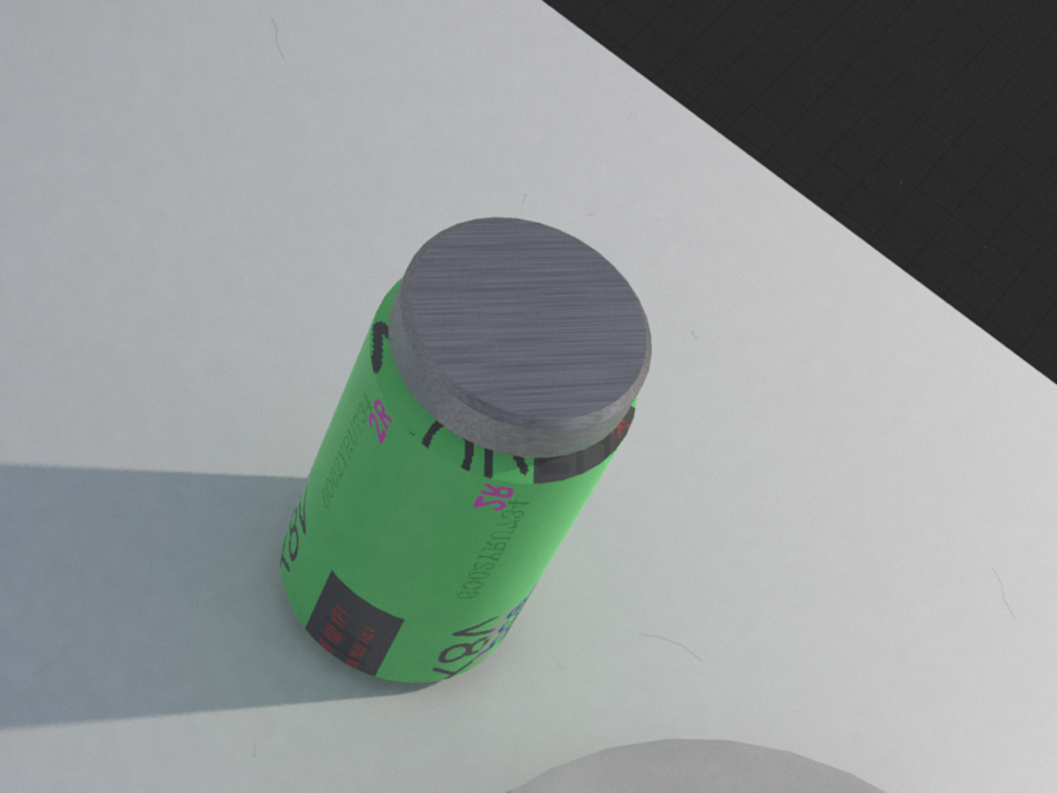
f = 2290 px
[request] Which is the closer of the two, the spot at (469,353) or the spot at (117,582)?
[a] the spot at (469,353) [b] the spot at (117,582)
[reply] a
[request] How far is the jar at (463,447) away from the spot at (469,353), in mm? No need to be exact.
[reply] 22 mm
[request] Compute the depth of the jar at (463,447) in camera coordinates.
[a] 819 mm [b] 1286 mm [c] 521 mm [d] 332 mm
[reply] c
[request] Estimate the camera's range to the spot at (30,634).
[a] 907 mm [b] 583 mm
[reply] b
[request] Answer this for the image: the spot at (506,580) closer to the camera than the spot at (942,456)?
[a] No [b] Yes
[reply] b
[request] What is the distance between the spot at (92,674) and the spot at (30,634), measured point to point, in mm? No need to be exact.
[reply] 19 mm
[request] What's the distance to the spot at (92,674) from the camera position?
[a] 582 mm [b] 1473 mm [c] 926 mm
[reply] a
